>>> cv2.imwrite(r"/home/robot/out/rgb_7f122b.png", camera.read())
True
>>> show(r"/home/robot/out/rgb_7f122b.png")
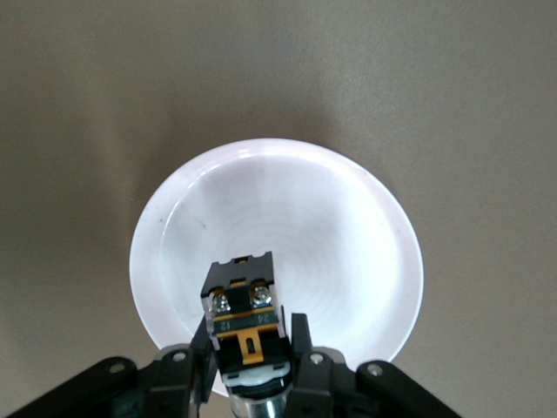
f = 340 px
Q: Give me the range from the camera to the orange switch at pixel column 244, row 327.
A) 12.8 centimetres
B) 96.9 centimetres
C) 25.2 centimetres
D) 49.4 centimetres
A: A
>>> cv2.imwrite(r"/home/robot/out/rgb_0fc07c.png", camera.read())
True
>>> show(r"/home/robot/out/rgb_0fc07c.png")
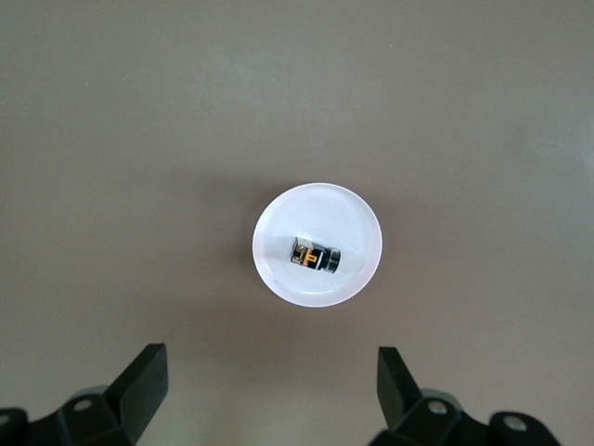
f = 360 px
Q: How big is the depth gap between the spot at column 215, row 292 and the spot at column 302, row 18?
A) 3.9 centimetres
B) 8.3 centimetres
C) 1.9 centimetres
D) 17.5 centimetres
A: B
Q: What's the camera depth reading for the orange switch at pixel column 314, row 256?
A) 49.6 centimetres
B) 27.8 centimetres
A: A
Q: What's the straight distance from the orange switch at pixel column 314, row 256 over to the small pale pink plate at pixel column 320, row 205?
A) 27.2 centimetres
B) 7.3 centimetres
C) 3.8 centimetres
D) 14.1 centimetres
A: B
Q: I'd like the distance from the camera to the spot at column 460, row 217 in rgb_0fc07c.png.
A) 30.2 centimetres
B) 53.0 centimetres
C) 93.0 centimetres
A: B
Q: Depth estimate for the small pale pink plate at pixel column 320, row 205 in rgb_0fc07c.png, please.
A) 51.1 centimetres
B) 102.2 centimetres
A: A
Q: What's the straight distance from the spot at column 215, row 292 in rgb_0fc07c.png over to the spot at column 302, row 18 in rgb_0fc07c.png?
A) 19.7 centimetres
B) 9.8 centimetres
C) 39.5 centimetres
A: C
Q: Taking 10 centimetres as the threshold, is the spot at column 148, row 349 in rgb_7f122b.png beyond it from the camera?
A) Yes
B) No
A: A
